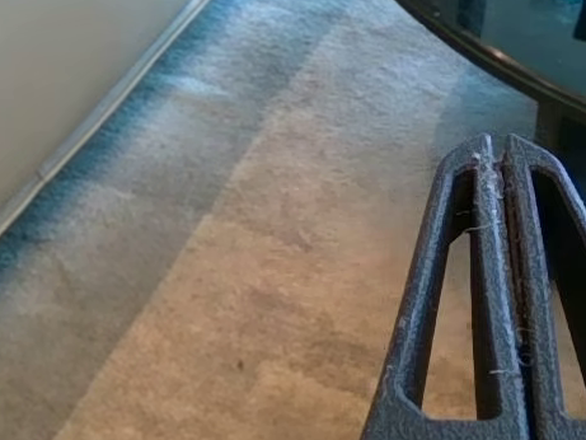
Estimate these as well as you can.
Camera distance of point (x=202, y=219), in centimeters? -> Around 111.3 cm.
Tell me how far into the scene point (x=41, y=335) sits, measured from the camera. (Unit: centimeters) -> Approximately 100.4 cm.
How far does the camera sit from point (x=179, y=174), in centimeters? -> About 117.4 cm.
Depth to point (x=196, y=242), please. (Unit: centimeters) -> Depth: 108.5 cm.
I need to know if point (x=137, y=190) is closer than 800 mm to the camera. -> no
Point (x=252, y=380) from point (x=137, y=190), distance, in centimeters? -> Straight line: 35.1 cm.
